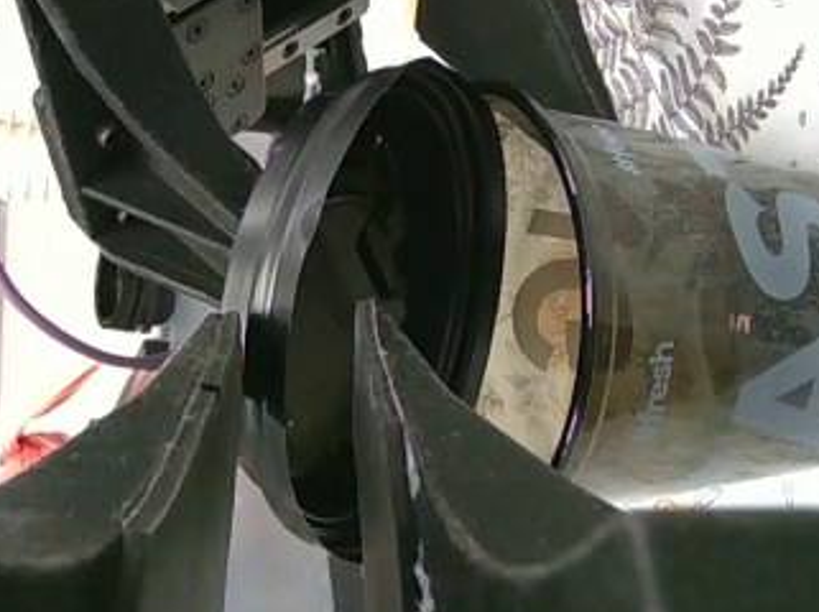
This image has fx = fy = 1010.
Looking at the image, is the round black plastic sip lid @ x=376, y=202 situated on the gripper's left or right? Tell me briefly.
Right.

